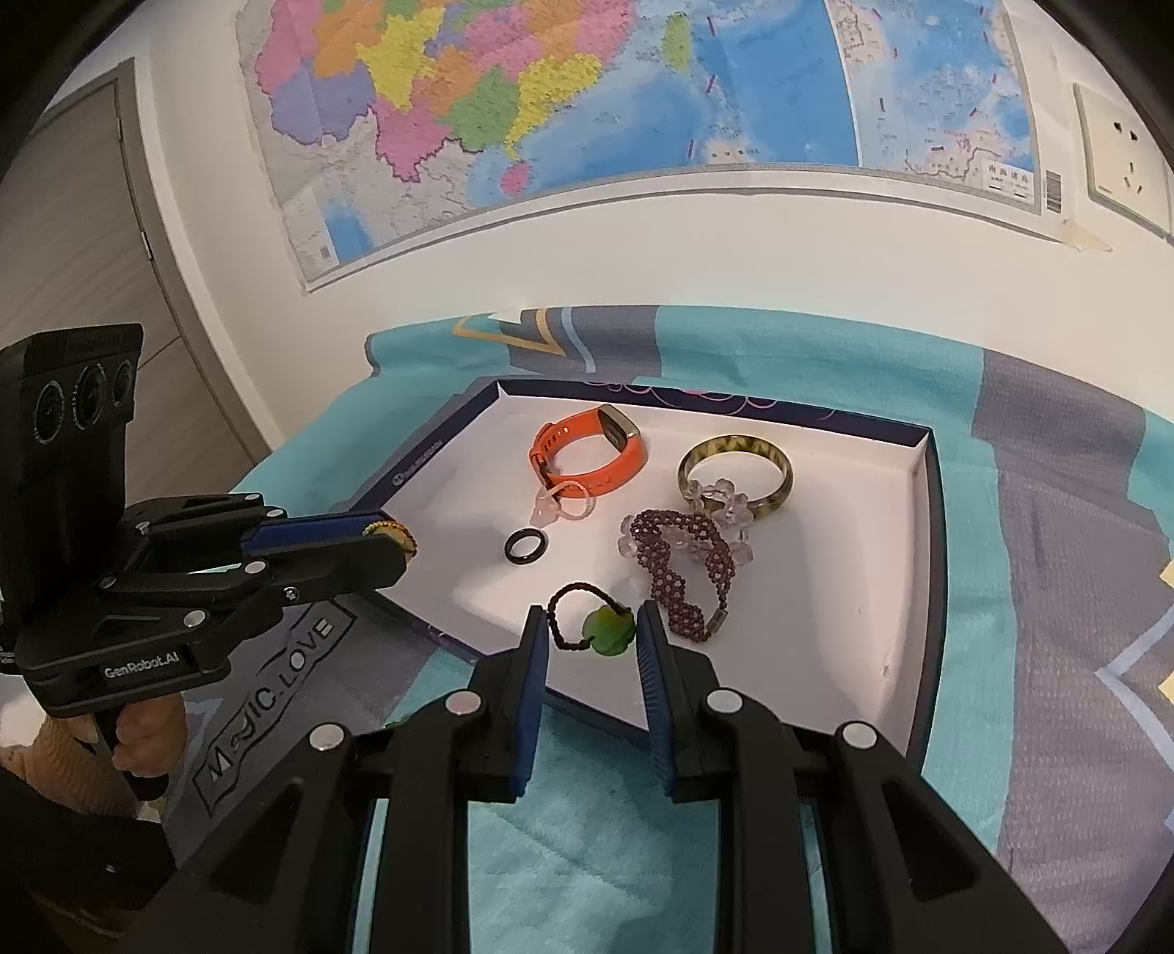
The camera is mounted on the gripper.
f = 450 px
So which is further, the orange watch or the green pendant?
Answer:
orange watch
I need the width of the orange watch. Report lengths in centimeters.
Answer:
6.1
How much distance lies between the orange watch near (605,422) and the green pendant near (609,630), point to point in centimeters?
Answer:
17.2
